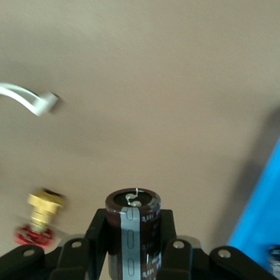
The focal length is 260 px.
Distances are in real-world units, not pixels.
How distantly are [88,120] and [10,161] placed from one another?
13.6cm

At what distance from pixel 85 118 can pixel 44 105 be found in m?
0.051

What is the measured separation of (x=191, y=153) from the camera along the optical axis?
1.047 feet

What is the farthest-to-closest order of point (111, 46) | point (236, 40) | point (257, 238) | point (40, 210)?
1. point (40, 210)
2. point (257, 238)
3. point (111, 46)
4. point (236, 40)

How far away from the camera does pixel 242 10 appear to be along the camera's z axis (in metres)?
0.264

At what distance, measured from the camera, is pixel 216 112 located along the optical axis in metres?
0.299

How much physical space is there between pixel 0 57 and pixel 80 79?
0.111m

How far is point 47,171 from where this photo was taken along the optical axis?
36.9 cm

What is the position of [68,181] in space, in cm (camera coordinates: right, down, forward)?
(-9.9, 5.6, 36.6)

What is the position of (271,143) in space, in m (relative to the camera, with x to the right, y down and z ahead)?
(0.151, 0.004, 0.296)

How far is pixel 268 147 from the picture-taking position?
0.978 feet

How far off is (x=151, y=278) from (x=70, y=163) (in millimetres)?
244

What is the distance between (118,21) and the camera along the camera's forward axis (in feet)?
0.964

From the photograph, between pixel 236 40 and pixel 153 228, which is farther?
pixel 236 40

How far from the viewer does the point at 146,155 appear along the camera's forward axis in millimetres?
332

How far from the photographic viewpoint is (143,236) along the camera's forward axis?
13.2 cm

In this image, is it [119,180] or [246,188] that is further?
[119,180]
